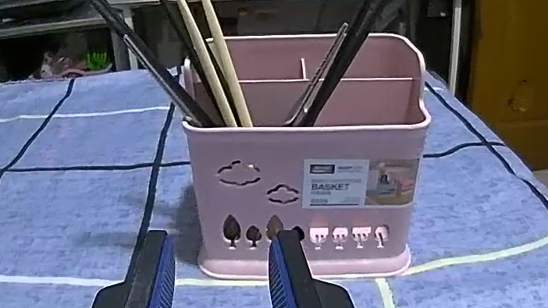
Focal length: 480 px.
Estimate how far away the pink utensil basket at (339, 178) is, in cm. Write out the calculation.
Actual size ≈ 13.7 cm
Edge pixels: (191, 160), (422, 152)
Size in pixels = √((422 - 191)² + (160 - 152)²) = 231 px
Distance from the camera = focal length · actual size / size in pixels = 480 · 13.7 / 231 = 28.5 cm
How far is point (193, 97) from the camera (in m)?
0.300
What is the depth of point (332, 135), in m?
0.262
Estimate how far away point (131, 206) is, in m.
0.399
